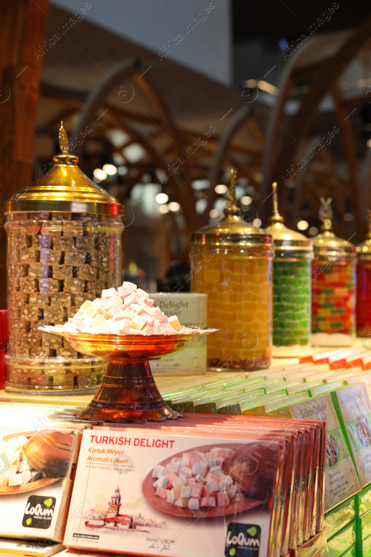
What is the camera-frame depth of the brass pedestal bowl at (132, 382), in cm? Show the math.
Opposite edges: (53, 332), (193, 335)
True size parallel to the image plane ≈ 32.6 cm
Size in pixels = √((193 - 53)² + (335 - 332)²) = 140 px
Focal length ≈ 630 px
Distance from the camera = focal length · true size / size in pixels = 630 · 32.6 / 140 = 146.7 cm
